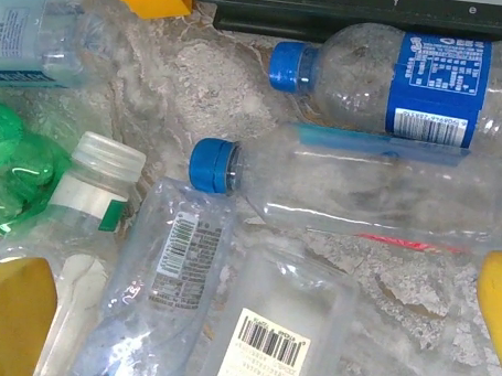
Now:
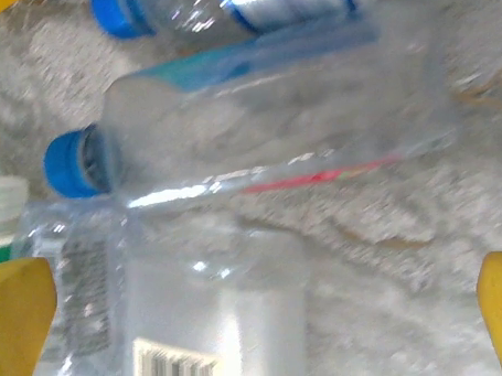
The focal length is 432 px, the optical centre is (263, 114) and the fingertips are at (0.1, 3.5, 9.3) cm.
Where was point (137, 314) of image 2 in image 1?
[249, 291]
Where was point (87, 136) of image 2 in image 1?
[234, 149]
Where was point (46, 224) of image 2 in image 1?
[187, 201]
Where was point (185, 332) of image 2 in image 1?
[285, 315]
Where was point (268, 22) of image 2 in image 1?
[405, 131]
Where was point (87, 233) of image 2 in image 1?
[214, 219]
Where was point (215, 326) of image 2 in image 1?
[308, 319]
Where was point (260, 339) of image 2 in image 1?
[327, 340]
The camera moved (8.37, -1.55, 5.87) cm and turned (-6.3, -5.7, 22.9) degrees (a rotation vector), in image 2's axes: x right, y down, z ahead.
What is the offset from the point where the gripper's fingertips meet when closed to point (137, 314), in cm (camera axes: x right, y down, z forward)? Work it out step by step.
In image 1: (249, 291)
Lens distortion: small
Corrected for the turn = (249, 291) rotated by (6.3, 5.7, -22.9) degrees = (350, 224)
Disparity in x = 350 - 137 = 213 px
Pixels from centre = 350 - 263 = 87 px
Depth = (focal length * move right - pixels from centre * move ahead) / disparity = (432 * 8.37 - 87 * 5.87) / 213 = (3615.84 - 510.69) / 213 = 3105.15 / 213 = 14.6 cm
Right of the camera = (x - centre x) * depth / focal length = (137 - 263) * 14.6 / 432 = -4.3 cm
Down from the camera = (y - centre y) * depth / focal length = (314 - 114) * 14.6 / 432 = 6.8 cm
From the fingertips = (right, down, depth) - fingertips = (-4.3, 6.8, 14.6) - (0.1, 3.5, 9.3) = (-4.4, 3.3, 5.3) cm
Is that point where the fingertips would close? no
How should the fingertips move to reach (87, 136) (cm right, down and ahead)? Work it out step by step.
In image 1: (234, 149)
Lens distortion: small
Corrected for the turn = (234, 149) rotated by (6.3, 5.7, -22.9) degrees = (282, 103)
Disparity in x = 282 - 87 = 195 px
Pixels from centre = 282 - 263 = 19 px
Depth = (focal length * move right - pixels from centre * move ahead) / disparity = (432 * 8.37 - 19 * 5.87) / 195 = (3615.84 - 111.53) / 195 = 3504.31 / 195 = 18.0 cm
Right of the camera = (x - centre x) * depth / focal length = (87 - 263) * 18.0 / 432 = -7.3 cm
Down from the camera = (y - centre y) * depth / focal length = (136 - 114) * 18.0 / 432 = 0.9 cm
From the fingertips = (right, down, depth) - fingertips = (-7.3, 0.9, 18.0) - (0.1, 3.5, 9.3) = (-7.4, -2.6, 8.7) cm
Is that point where the fingertips would close? no
